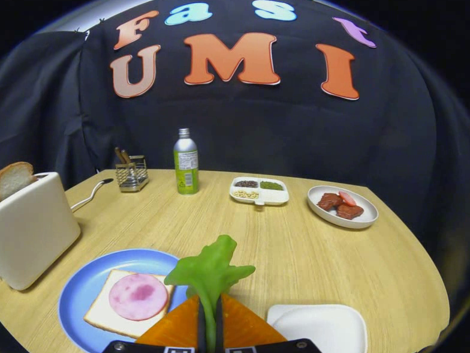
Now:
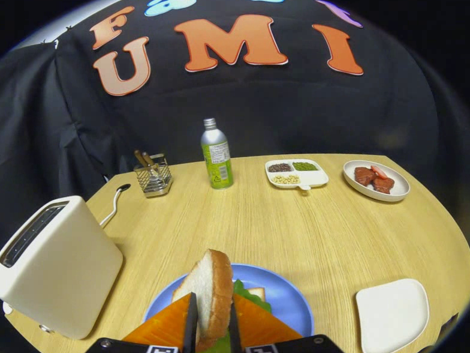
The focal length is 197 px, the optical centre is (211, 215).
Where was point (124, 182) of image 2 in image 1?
[109, 176]
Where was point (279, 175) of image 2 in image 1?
[242, 190]
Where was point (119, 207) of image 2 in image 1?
[96, 195]
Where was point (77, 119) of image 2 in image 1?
[84, 112]
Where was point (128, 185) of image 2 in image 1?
[111, 179]
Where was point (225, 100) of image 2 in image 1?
[214, 115]
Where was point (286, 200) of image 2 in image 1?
[239, 212]
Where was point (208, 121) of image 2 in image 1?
[183, 130]
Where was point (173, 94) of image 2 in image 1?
[171, 103]
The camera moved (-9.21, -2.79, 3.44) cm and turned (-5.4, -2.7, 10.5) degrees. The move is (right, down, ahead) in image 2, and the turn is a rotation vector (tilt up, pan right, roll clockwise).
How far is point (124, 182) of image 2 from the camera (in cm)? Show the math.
Same point in image 1: (109, 176)
Lens distortion: too large to triangulate
Depth ~ 69.6 cm
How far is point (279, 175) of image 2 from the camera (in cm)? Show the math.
Same point in image 1: (242, 190)
Lens distortion: too large to triangulate
Depth ~ 50.3 cm
